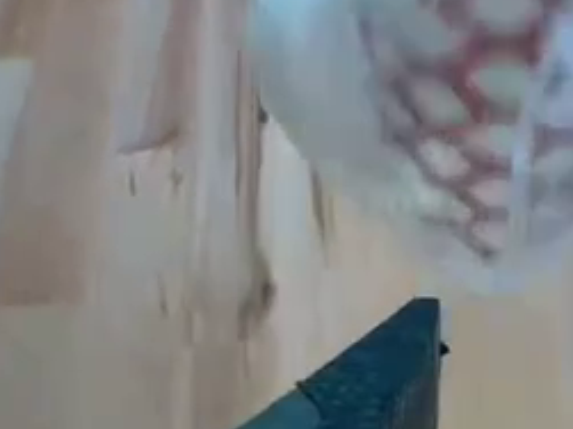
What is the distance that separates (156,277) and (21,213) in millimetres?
81

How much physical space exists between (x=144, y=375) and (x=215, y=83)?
6.55 inches

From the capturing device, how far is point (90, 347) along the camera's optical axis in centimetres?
34.8

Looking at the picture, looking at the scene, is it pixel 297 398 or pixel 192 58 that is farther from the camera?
pixel 192 58

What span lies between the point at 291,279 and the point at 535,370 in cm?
11.8

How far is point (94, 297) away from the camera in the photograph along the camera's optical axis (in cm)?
36.2

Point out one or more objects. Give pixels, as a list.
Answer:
- mug (487,83)

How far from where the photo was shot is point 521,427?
0.947ft

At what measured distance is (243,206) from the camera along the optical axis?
37.4 centimetres

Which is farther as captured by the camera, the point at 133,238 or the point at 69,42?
the point at 69,42

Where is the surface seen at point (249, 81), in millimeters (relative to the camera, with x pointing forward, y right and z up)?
(420, -18, 73)

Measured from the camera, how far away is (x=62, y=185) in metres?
0.401

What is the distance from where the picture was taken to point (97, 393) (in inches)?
13.20

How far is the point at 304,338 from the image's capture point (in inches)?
12.97

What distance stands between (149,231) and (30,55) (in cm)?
14.8

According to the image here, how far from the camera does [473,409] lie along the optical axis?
29.7 centimetres

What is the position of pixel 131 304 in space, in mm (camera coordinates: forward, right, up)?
(356, -67, -40)
